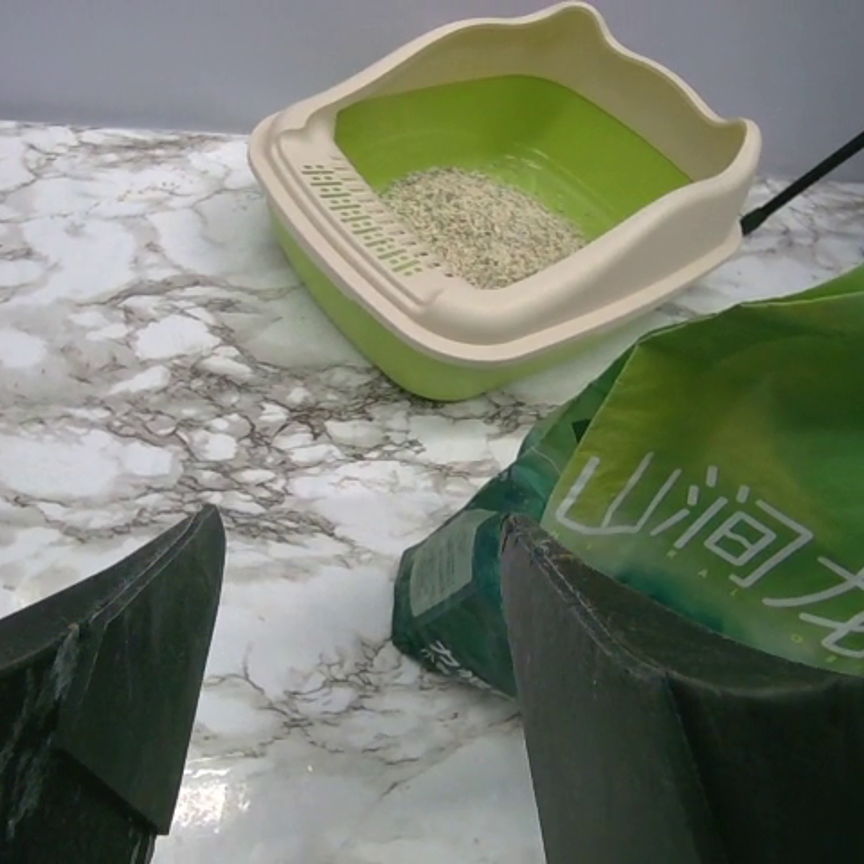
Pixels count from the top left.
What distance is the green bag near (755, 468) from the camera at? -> 24 centimetres from the camera.
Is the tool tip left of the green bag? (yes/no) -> yes
